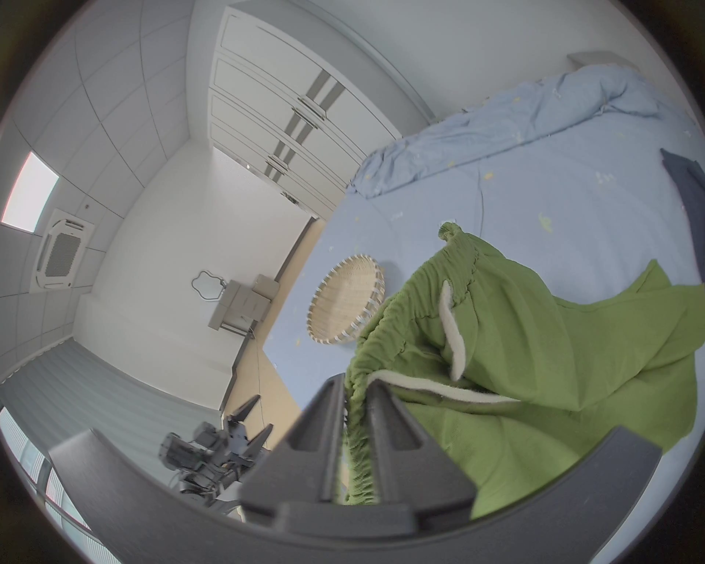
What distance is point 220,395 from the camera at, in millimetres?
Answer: About 3049 millimetres from the camera.
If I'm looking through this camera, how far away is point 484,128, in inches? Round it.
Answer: I'd estimate 17 inches.
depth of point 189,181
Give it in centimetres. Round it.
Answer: Around 267 centimetres.
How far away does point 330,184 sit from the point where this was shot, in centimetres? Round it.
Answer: 175 centimetres from the camera.
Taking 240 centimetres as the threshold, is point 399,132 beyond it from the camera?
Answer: nope
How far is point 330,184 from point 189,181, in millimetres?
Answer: 3181 millimetres or so.
